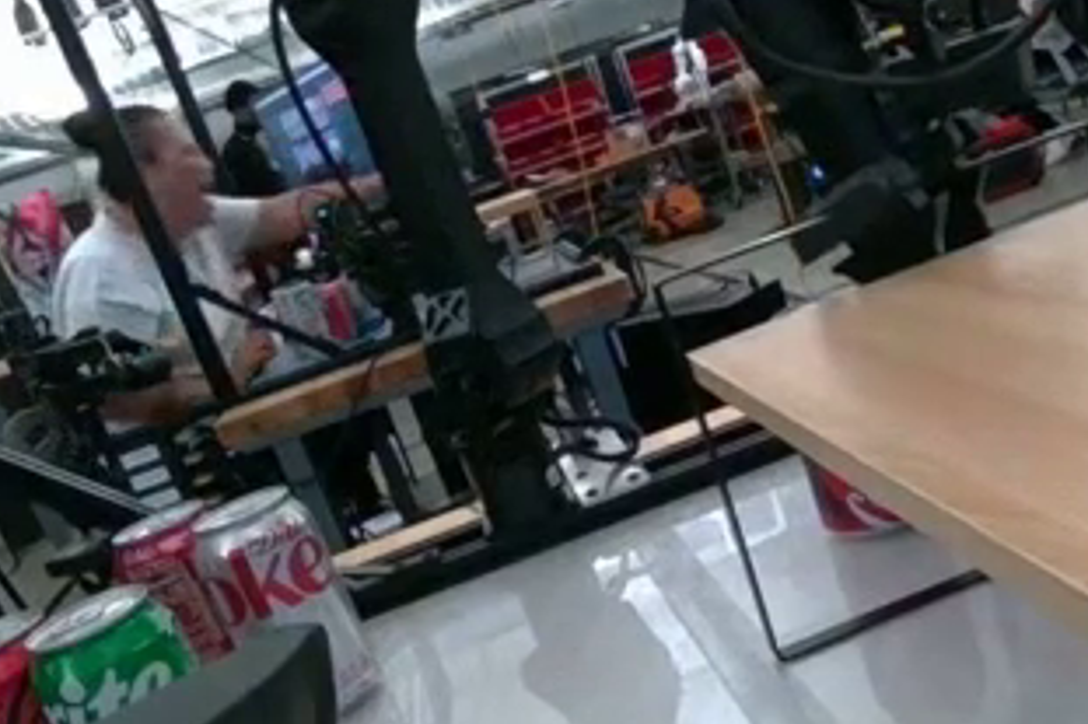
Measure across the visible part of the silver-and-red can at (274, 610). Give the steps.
Actual span ≈ 6.2 cm
Endpoints: (233, 630), (341, 581)
Apparent span = √((341 − 233)² + (630 − 581)²) = 119 px
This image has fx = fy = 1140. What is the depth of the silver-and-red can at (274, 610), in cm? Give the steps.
Distance from the camera = focal length × actual span / apparent span = 1140 × 6.2 / 119 = 59.4 cm
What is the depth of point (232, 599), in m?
0.604
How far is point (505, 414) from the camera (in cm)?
75.8
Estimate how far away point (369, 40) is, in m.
0.677
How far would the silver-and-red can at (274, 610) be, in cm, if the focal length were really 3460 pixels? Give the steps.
Distance from the camera = focal length × actual span / apparent span = 3460 × 6.2 / 119 = 180.3 cm
